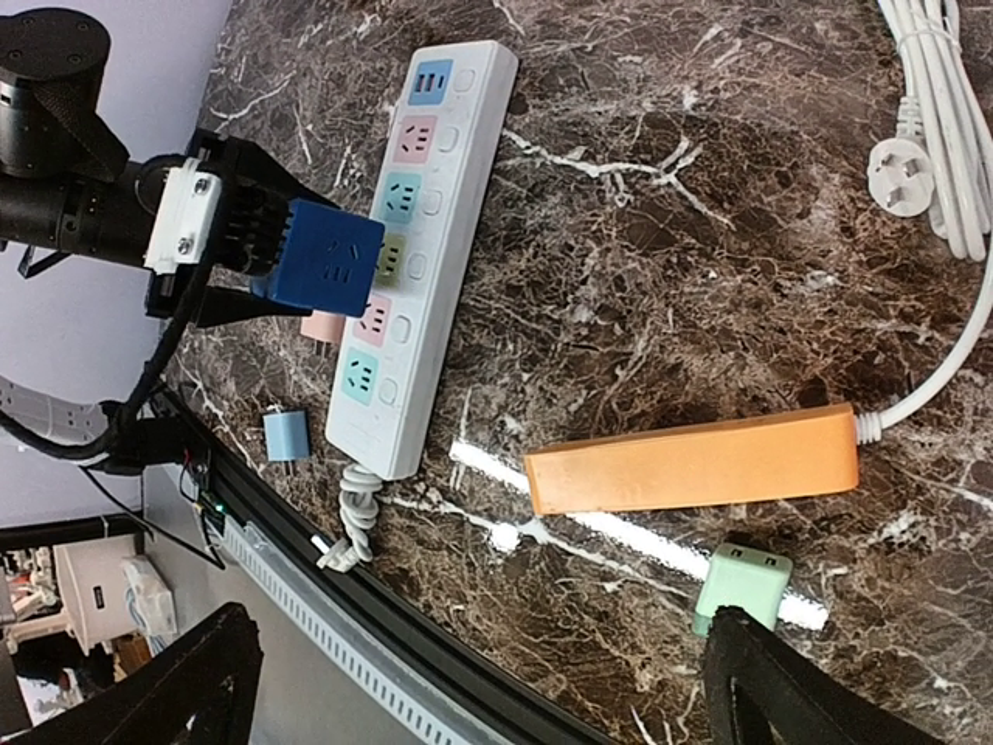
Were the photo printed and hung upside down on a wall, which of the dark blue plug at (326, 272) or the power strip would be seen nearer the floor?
The power strip.
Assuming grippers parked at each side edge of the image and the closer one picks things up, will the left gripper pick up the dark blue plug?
Yes.
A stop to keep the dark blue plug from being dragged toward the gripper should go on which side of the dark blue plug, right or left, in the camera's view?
Right.
